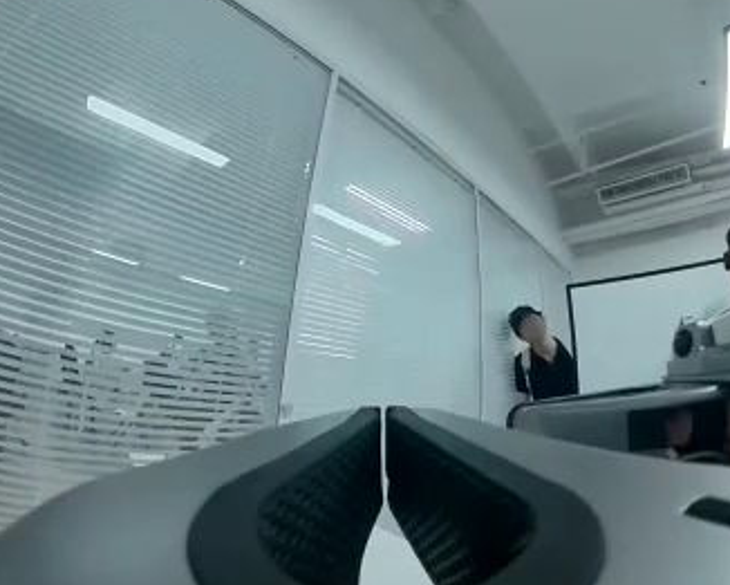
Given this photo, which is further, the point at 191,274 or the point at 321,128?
the point at 321,128

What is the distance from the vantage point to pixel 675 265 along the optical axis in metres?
2.579

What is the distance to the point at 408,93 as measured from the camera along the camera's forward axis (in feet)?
4.721

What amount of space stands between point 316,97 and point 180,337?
2.888ft

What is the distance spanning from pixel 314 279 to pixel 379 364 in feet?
1.201

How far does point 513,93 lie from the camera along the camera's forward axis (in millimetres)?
2236

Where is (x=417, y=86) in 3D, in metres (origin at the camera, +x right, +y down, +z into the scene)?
(0.260, -1.038, 1.499)

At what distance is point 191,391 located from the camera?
2.362 feet

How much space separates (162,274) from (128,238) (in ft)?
0.352

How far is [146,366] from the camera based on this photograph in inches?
25.99

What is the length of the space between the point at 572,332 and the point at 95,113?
5.891 feet

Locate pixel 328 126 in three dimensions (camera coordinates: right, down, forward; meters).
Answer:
(-0.130, -0.560, 1.057)

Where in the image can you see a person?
(538, 346)

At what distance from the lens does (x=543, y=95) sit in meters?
2.086

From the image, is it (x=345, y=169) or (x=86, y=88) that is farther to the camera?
(x=345, y=169)

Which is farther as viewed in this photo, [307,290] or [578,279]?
[578,279]

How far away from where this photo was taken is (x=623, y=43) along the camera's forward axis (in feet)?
5.049

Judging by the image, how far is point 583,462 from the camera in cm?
7.1
